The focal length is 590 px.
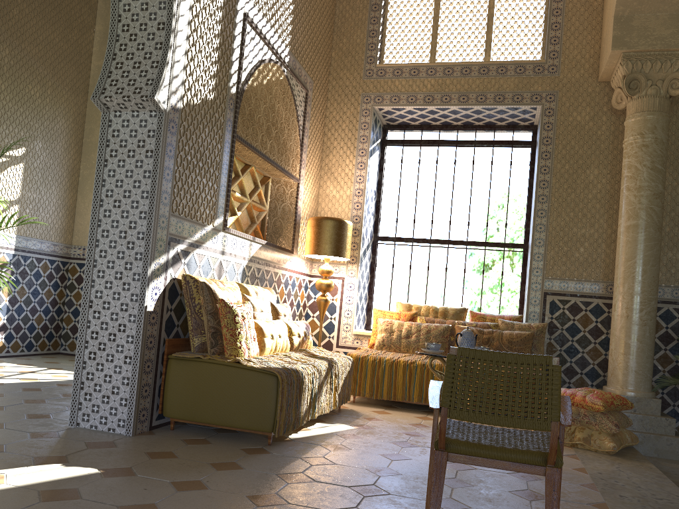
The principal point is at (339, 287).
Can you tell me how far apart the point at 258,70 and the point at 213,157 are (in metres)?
1.70

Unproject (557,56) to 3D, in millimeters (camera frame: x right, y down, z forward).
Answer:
(3538, -3759, 9537)

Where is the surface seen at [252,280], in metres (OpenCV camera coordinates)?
(-1.18, -0.10, 7.96)

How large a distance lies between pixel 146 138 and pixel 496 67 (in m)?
6.49

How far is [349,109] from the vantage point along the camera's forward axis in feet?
34.2

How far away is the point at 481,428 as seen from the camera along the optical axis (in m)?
3.92

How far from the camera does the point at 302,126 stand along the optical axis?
30.9 ft

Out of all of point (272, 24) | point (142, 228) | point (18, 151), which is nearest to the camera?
point (142, 228)

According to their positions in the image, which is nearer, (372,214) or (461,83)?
(461,83)

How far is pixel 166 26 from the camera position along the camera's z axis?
18.5 feet

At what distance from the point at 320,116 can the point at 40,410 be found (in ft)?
21.4

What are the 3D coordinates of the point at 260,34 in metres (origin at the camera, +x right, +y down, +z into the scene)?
(-1.01, -3.27, 7.58)

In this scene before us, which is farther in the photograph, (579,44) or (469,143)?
(469,143)

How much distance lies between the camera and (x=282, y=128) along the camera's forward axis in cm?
857

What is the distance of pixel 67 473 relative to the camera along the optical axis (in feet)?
14.0

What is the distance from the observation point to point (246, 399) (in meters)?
5.61

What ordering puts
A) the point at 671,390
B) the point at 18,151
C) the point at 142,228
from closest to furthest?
the point at 142,228 → the point at 671,390 → the point at 18,151

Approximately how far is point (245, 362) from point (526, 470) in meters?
3.09

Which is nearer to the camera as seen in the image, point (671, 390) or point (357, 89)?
point (671, 390)

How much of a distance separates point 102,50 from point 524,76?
8238mm

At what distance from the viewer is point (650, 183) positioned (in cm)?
821

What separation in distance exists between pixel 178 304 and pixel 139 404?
1111 mm

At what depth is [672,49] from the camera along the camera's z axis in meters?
8.10
